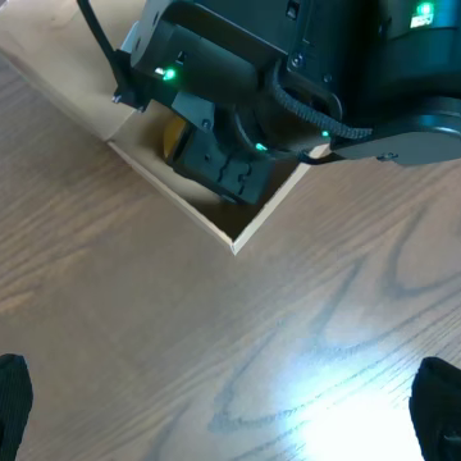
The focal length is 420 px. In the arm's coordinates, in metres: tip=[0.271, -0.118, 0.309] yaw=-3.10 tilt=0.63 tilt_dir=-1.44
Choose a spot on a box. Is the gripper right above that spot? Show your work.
Box: pixel (39, 32)
Going straight down, the gripper lands at: (236, 321)
Offset right in the picture ≈ -0.176 m
Offset up in the picture ≈ 0.257 m
Picture right, in the arm's axes = (cos(yaw), sin(yaw)) = (cos(-3.10), sin(-3.10)) = (-0.999, -0.042)
Picture up, in the arm's axes = (-sin(yaw), cos(yaw)) = (0.042, -0.999)
Move = offset right × picture right + offset up × picture up = -0.176 × (-0.999, -0.042) + 0.257 × (0.042, -0.999) = (0.187, -0.249) m
Target = tip + move = (0.271, -0.118) + (0.187, -0.249) = (0.458, -0.367) m
Length of the move = √(0.187² + (-0.249)²) = 0.311 m
Lined up (within 0.02 m)? 0.311 ≥ 0.02, so no
